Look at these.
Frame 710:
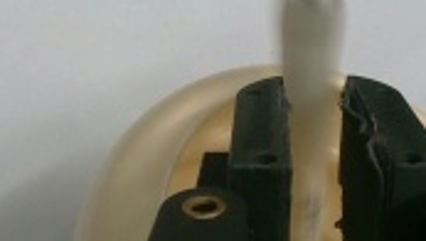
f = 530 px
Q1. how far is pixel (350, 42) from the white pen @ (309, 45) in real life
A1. ~21.1 cm

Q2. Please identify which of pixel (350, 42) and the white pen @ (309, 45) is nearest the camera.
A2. the white pen @ (309, 45)

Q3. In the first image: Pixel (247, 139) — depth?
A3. ~8.4 cm

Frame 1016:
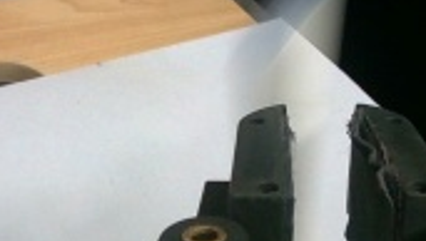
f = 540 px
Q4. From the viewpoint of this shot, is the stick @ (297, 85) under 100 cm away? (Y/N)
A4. Y

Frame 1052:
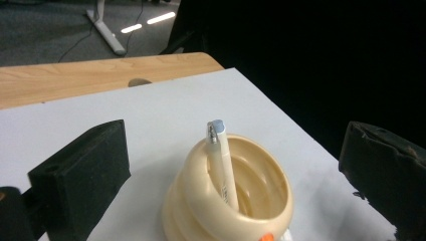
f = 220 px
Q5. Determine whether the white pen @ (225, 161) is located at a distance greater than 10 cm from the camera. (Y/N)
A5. Y

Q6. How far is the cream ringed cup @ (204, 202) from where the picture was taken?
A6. ~15.8 cm

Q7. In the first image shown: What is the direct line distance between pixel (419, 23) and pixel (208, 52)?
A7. ~15.2 cm

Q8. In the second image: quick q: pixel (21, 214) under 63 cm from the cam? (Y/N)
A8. Y

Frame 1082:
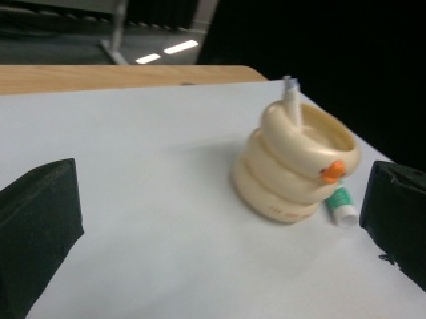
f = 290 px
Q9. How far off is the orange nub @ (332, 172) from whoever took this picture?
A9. ~25.4 cm

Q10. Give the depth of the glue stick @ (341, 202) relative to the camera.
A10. ~34.6 cm

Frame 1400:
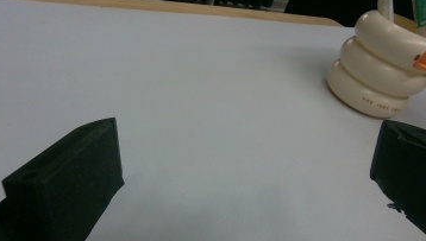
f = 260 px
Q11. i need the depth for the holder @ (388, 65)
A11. ~26.4 cm

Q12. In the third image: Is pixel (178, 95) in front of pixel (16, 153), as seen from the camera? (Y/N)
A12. N

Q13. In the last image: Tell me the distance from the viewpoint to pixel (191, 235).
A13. ~14.8 cm

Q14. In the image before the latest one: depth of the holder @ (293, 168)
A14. ~26.5 cm

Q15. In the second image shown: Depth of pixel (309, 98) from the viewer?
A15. ~42.2 cm

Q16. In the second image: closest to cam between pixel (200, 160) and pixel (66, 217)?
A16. pixel (66, 217)

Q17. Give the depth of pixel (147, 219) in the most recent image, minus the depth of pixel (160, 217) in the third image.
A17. -7.8 cm

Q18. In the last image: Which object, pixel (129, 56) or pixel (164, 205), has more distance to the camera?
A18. pixel (129, 56)

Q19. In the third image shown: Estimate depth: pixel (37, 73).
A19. ~31.1 cm

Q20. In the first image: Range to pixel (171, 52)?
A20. ~24.6 cm

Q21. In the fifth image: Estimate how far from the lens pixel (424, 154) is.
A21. ~6.8 cm

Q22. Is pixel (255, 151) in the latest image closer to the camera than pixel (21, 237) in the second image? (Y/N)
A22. Y

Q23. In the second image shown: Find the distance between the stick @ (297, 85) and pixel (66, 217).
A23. ~22.6 cm

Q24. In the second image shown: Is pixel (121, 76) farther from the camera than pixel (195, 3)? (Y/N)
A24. N

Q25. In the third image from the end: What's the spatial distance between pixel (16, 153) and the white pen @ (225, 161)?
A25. ~20.3 cm

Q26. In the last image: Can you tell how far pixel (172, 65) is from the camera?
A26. ~27.2 cm

